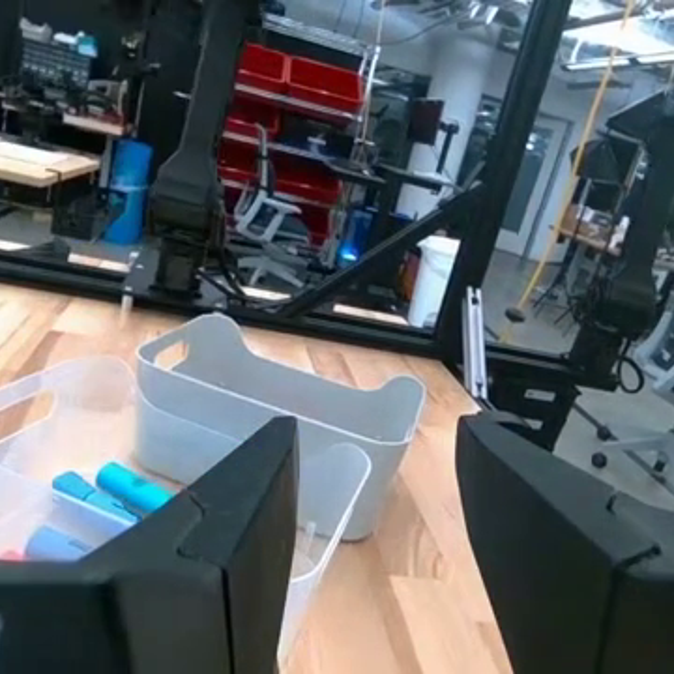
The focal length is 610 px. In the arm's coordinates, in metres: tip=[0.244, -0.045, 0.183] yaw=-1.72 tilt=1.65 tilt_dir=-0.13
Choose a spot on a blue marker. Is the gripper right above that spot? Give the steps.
Blue marker: pixel (120, 483)
Spot straight below the gripper: below the picture
Error right in the picture: about -0.090 m
Error up in the picture: about 0.201 m
Picture right, in the arm's axes = (cos(yaw), sin(yaw)) = (cos(-1.72), sin(-1.72)) = (-0.149, -0.989)
Picture up, in the arm's axes = (-sin(yaw), cos(yaw)) = (0.989, -0.149)
Move = error right * picture right + error up * picture up = -0.090 * (-0.149, -0.989) + 0.201 * (0.989, -0.149) = (0.212, 0.059) m
New position = tip + move = (0.244, -0.045) + (0.212, 0.059) = (0.456, 0.014) m
Length of the move = sqrt(0.212^2 + 0.059^2) = 0.220 m
Lined up (within 0.02 m)? 0.220 >= 0.02, so no
